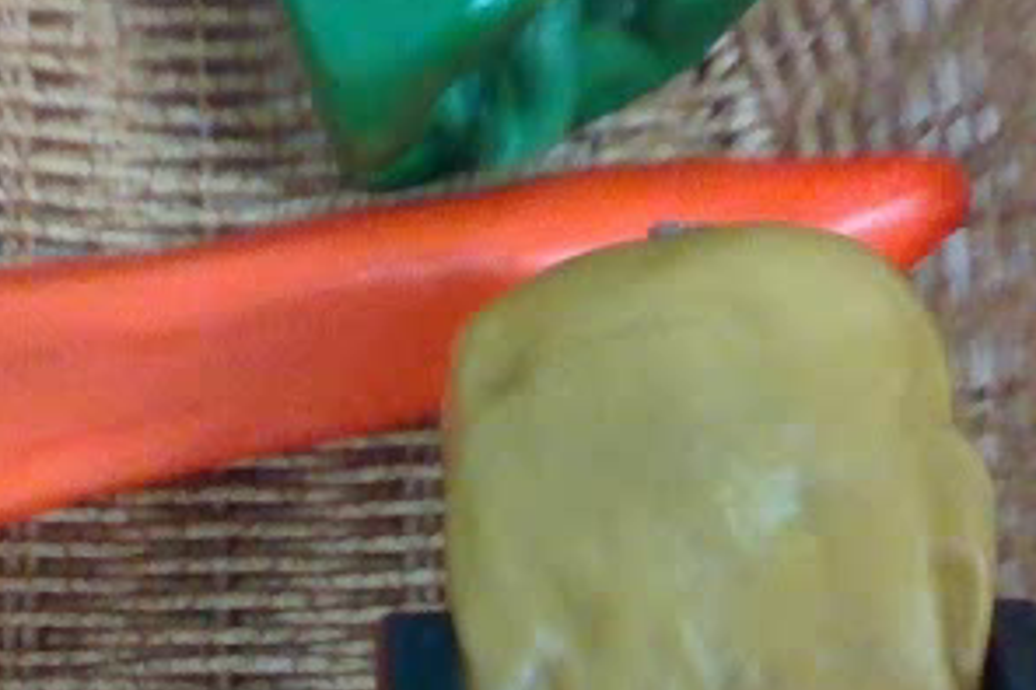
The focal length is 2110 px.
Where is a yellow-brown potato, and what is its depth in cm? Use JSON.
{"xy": [722, 523], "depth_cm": 17.6}
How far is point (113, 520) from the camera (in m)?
0.31
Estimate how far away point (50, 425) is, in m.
0.28
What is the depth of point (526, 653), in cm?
17.5
